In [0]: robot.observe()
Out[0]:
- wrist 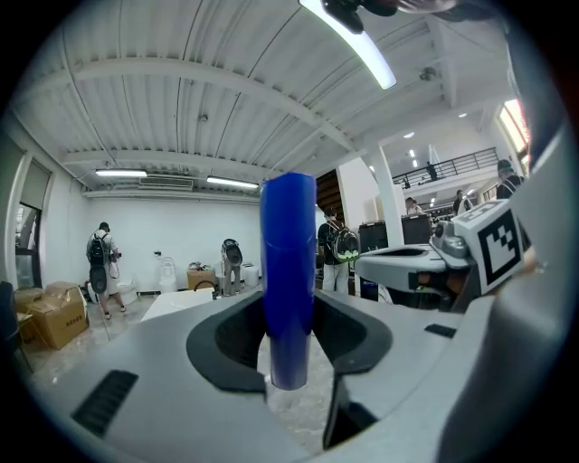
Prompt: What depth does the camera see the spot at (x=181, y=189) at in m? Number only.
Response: 2.74

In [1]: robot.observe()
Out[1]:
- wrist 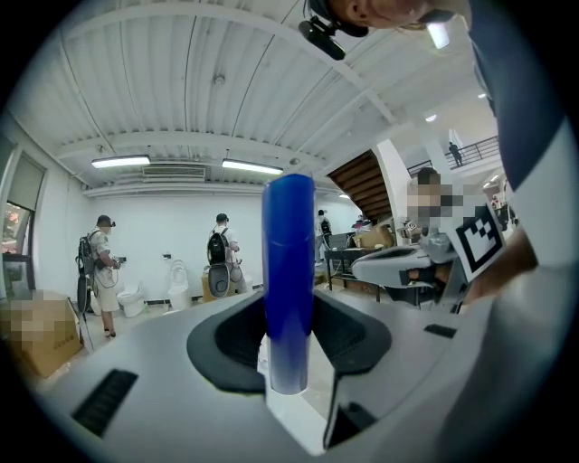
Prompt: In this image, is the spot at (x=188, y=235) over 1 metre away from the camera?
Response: yes

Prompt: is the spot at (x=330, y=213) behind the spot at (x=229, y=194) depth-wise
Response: yes

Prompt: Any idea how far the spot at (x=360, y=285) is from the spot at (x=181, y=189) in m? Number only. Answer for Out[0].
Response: 4.15

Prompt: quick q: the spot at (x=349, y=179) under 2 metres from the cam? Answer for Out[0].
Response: no

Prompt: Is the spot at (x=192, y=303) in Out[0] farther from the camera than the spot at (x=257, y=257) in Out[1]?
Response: no

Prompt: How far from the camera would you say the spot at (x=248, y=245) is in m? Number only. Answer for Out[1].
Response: 3.36

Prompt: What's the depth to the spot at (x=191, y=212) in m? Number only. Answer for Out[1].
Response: 2.76

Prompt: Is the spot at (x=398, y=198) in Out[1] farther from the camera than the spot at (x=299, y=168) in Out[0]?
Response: no

